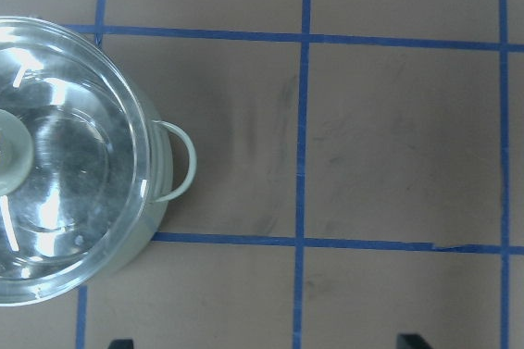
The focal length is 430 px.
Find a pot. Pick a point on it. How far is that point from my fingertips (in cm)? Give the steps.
Where the fingertips would meet: at (262, 345), depth ≈ 16.0 cm
Pot: at (52, 165), depth ≈ 40.8 cm
Forward = object depth - fingertip depth = 40.8 - 16.0 = 24.8 cm
Right of the fingertips ≈ -18.4 cm
Down from the fingertips ≈ -7.9 cm
Total distance = √(forward² + right² + down²) = √(24.8² + (-18.4)² + (-7.9)²) = 31.9 cm
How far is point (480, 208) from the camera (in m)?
0.494
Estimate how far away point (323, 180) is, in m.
0.494
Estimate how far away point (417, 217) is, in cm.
49.2
